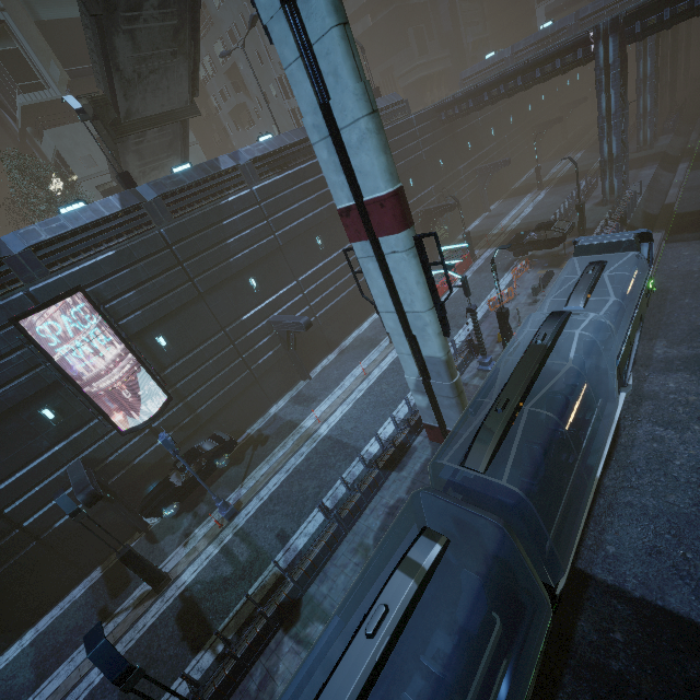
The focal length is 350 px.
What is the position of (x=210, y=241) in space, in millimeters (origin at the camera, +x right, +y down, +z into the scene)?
(-7614, -5942, 19109)

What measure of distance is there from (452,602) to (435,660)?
4.04ft

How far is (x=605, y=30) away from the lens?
24.5m

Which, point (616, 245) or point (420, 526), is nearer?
point (420, 526)

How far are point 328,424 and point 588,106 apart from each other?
264 ft

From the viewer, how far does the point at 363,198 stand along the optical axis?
9.77 meters

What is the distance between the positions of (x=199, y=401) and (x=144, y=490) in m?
5.09

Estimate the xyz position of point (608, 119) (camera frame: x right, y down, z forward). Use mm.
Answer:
(20024, -17823, 27094)

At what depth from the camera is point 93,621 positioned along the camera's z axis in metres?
14.3

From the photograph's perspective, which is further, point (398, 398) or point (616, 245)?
point (398, 398)

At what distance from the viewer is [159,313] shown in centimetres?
1764

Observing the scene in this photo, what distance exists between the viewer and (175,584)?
46.7 feet

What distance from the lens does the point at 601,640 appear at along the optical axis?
354 inches

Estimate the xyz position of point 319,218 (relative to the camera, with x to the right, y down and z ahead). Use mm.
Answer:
(-2068, -9061, 24062)

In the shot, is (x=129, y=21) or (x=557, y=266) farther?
(x=557, y=266)

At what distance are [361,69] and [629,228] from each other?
25.3 m

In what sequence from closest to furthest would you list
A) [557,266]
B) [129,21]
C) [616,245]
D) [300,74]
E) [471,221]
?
[300,74] → [616,245] → [129,21] → [557,266] → [471,221]

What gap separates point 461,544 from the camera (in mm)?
8219

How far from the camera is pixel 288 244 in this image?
22.8m

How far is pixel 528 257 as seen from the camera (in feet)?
86.0

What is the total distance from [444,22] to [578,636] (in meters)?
73.5

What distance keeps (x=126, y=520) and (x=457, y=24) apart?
7471cm

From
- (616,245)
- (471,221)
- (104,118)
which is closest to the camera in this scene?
(616,245)
